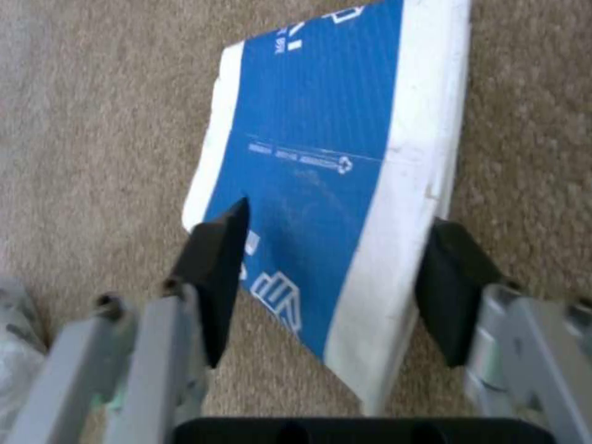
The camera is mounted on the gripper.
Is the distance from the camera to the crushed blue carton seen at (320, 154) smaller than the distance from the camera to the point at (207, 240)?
no
